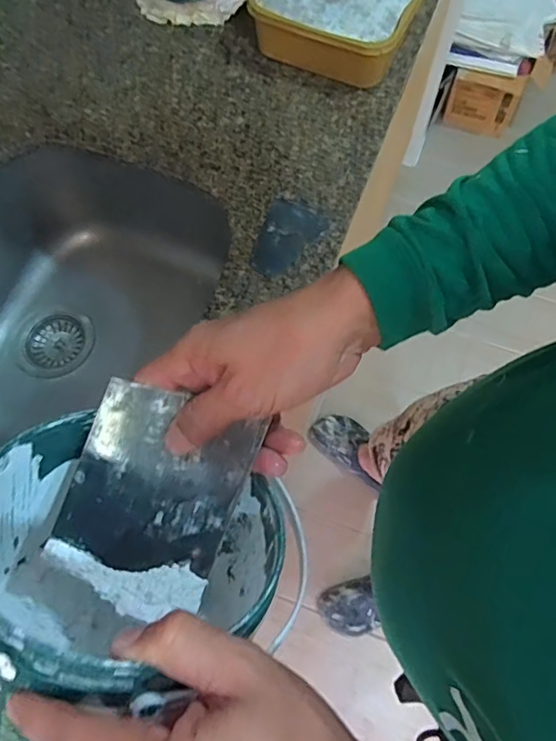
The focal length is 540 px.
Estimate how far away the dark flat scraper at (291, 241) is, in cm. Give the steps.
Opposite edges: (307, 203), (261, 274)
Physical span ≈ 9.6 cm
Span in the image = √((307 − 261)² + (274 − 203)²) = 85 px
Distance = focal length × physical span / span in the image = 540 × 9.6 / 85 = 61.0 cm
